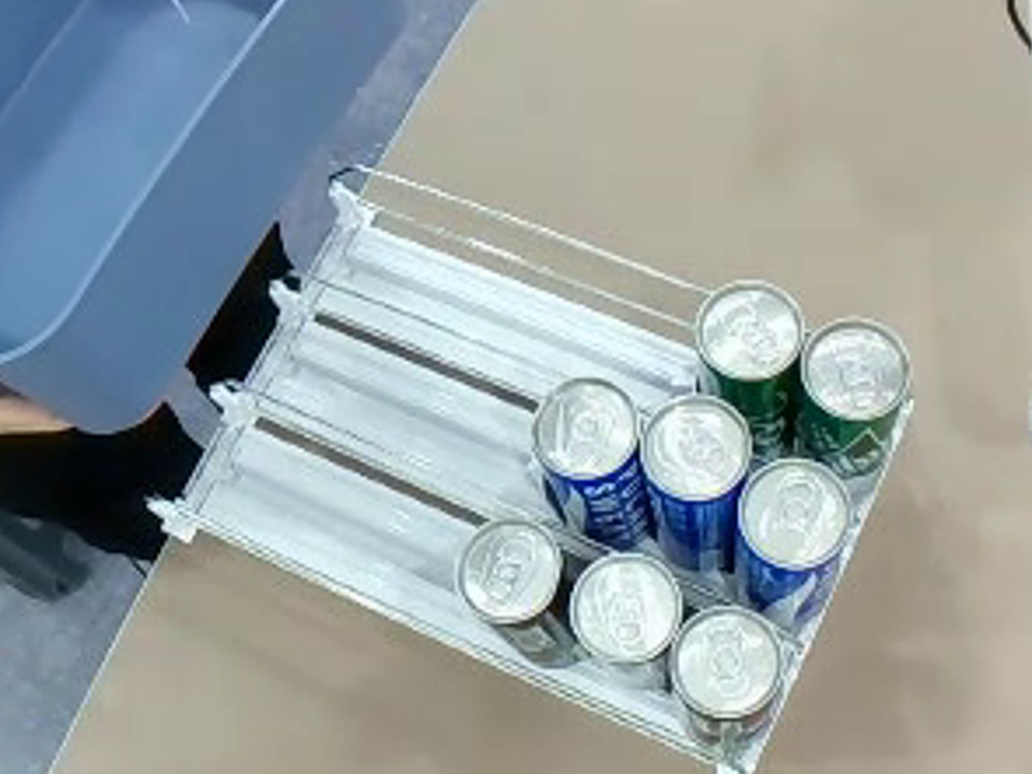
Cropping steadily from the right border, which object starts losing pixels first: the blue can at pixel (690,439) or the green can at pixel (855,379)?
the green can
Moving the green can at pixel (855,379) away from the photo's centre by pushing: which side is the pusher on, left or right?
left
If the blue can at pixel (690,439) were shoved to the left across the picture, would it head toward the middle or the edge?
the middle
